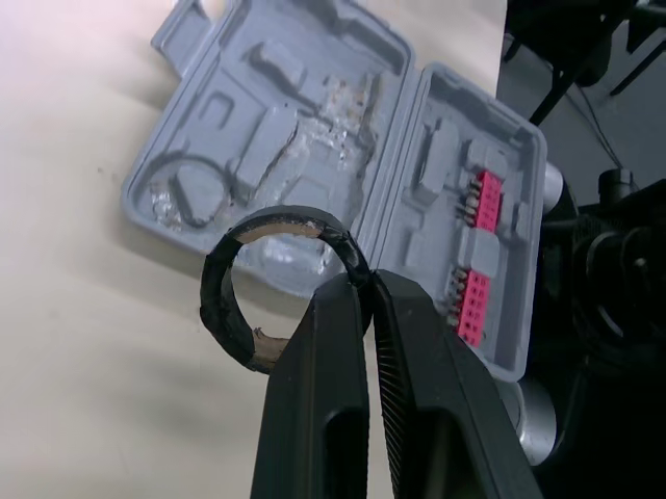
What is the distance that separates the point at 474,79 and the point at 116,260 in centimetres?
29.6

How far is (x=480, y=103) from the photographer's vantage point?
29.8 cm

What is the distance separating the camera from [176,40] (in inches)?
8.03

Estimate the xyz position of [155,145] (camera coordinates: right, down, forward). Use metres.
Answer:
(-0.084, -0.052, 0.199)

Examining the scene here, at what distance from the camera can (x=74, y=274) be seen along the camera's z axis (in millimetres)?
189

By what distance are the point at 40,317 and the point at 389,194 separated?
18.7cm

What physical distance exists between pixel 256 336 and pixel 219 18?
20.1 centimetres

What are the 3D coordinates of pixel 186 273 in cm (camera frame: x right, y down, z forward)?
(-7.2, 1.2, 20.7)

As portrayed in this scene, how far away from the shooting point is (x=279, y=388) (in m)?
0.065

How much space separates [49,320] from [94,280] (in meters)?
0.025

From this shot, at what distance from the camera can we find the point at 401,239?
0.249m

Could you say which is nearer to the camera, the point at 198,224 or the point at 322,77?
the point at 198,224

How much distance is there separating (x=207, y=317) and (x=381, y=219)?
16.1 cm

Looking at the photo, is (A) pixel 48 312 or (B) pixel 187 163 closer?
(A) pixel 48 312

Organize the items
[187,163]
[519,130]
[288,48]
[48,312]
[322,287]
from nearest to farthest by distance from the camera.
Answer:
[322,287], [48,312], [187,163], [288,48], [519,130]

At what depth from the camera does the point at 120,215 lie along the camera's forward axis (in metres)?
0.202

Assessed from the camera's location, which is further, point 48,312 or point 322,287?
point 48,312

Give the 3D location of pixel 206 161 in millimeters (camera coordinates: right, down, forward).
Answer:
(-64, -46, 213)

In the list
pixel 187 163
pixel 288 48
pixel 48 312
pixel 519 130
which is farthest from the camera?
pixel 519 130

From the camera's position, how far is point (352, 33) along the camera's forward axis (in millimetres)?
276

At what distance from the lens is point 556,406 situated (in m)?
0.341

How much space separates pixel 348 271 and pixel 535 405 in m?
0.318

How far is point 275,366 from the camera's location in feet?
0.231
